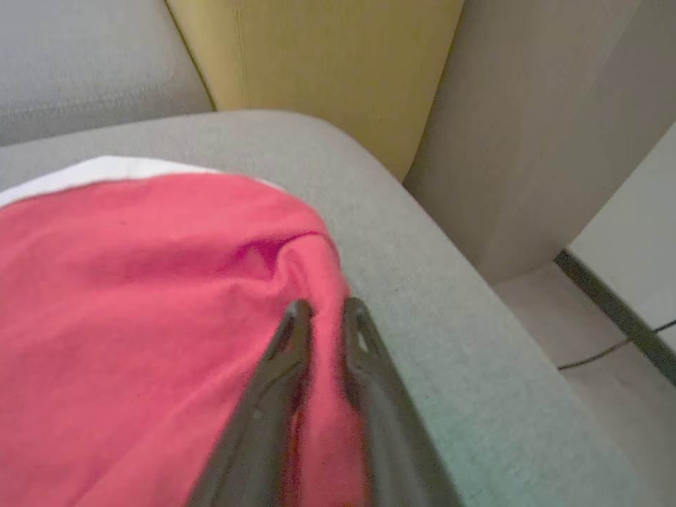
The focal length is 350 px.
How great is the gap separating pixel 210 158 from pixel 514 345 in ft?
0.827

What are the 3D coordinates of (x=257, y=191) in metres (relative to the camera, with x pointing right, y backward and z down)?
(-0.045, -0.195, -0.034)

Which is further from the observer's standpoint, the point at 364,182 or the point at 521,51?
the point at 521,51

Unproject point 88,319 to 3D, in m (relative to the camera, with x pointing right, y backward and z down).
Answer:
(-0.108, -0.142, 0.028)

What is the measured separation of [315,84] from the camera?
1.405 feet

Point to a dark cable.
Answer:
[665, 327]

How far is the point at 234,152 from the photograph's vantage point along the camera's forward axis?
0.291 meters

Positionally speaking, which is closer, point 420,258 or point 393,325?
point 393,325

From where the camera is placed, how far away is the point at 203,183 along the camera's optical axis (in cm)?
20.2

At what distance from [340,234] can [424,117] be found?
1.278ft

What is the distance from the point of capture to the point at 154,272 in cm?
16.2

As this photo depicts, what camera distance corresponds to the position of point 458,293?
0.211 m

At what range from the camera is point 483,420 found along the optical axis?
157 mm

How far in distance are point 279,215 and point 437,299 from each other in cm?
10.3

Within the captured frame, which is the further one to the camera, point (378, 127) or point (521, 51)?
point (378, 127)

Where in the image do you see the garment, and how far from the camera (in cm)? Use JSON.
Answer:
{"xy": [82, 317], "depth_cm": 14.2}

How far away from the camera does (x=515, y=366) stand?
0.179m

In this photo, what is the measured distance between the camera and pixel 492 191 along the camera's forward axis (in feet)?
1.706

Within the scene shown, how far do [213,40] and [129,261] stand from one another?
374 millimetres
